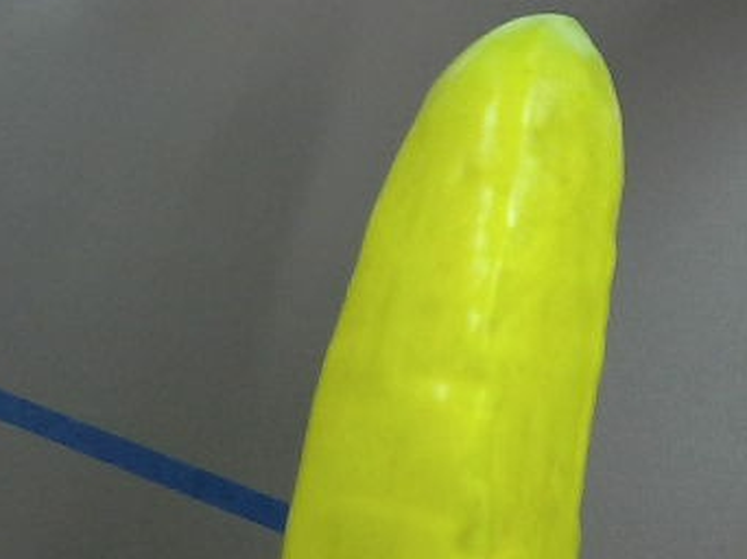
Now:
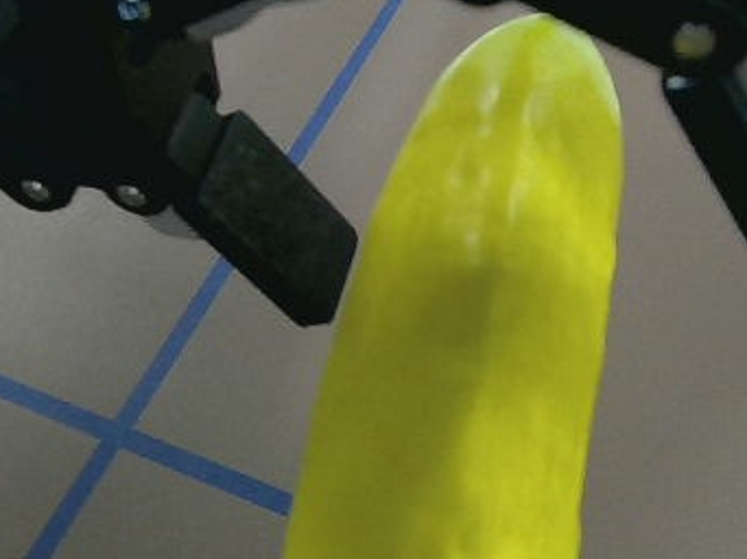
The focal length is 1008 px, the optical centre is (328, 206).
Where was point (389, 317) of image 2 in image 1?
moved
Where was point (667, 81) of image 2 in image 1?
moved
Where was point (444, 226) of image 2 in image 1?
moved
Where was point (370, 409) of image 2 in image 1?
moved
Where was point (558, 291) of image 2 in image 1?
moved
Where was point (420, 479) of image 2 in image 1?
moved
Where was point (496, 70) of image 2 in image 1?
moved
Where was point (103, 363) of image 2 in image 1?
out of view
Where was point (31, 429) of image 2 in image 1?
out of view
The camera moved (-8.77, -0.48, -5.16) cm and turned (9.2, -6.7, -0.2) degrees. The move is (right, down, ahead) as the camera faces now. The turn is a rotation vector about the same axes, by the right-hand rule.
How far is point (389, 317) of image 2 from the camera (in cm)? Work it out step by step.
Match in image 1: it moved, so can't triangulate
Depth ≈ 14.8 cm
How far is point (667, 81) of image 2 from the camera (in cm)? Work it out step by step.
Match in image 1: it moved, so can't triangulate
Depth ≈ 12.4 cm
